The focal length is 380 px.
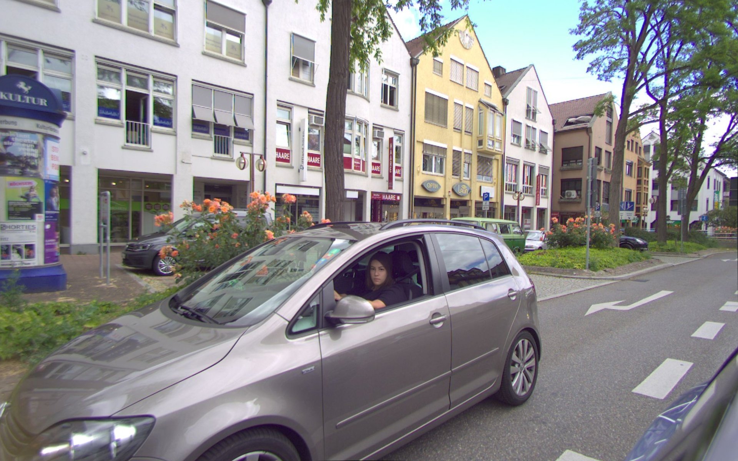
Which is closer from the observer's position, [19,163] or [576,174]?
[19,163]

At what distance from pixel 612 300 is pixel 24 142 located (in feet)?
40.6

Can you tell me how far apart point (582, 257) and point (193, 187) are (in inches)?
665

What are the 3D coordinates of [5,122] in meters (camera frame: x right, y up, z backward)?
(-6.91, 1.92, -7.36)

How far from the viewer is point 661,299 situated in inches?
329

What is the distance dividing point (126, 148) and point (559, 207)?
4084 cm

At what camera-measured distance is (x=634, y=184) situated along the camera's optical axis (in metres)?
48.6

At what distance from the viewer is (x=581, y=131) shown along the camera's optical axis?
39962 millimetres

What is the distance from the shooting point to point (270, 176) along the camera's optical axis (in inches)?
715

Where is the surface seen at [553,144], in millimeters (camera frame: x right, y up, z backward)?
(19071, 7936, -38417)

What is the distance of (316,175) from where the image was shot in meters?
20.0

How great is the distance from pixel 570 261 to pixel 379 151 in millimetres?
13089

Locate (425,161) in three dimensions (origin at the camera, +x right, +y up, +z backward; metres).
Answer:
(4.62, 4.66, -28.83)

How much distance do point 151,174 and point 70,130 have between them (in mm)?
3439

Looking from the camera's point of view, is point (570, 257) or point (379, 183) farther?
point (379, 183)

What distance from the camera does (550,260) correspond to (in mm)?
13676

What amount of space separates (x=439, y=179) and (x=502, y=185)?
823 centimetres

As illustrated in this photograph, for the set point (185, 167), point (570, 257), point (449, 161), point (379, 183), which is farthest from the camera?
point (449, 161)

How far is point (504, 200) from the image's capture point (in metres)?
32.3

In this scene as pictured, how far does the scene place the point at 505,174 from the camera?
32376 millimetres

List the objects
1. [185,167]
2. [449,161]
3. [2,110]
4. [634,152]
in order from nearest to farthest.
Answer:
[2,110] < [185,167] < [449,161] < [634,152]

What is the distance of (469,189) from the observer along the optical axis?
1141 inches

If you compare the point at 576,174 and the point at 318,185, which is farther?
the point at 576,174
